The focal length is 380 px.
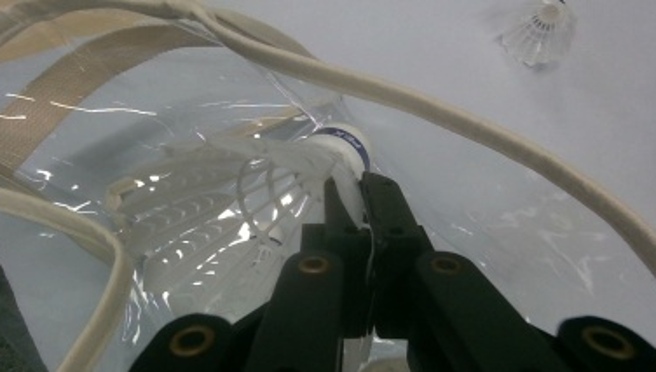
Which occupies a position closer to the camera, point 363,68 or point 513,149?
point 513,149

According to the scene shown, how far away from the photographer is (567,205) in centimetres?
34.9

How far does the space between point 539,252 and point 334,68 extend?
289 mm

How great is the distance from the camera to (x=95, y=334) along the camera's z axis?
0.093 metres

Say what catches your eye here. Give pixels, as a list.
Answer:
- shuttlecock (300, 159)

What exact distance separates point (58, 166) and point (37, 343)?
0.416 feet

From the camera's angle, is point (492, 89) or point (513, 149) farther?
point (492, 89)

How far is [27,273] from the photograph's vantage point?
26.6 cm

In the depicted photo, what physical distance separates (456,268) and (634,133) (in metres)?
0.428

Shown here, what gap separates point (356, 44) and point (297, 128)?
106mm

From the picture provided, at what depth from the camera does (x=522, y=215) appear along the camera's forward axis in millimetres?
339

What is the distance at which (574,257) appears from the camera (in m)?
0.336

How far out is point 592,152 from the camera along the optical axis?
14.54 inches

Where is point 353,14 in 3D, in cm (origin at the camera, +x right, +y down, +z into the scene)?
(2.4, -16.6, 36.4)

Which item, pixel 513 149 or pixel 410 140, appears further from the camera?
pixel 410 140

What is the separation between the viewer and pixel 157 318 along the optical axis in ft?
0.883

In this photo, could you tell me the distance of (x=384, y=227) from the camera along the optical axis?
8.4 centimetres

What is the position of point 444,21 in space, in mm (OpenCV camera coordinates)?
(117, -166, 381)
